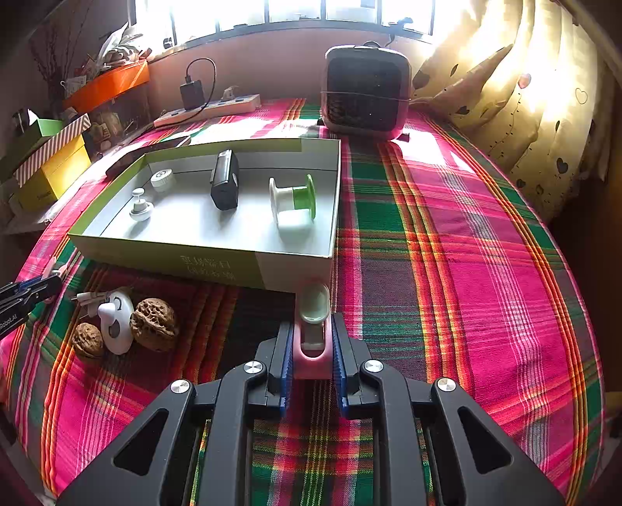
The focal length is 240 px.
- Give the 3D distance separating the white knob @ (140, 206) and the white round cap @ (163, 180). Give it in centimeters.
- ~4.5cm
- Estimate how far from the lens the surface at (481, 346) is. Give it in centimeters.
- ~11.3cm
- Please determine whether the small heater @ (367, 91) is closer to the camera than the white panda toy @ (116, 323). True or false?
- False
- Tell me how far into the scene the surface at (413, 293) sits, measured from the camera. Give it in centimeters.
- ~14.1cm
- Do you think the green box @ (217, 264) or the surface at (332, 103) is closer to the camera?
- The green box @ (217, 264)
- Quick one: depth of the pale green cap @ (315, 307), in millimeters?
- ~116mm
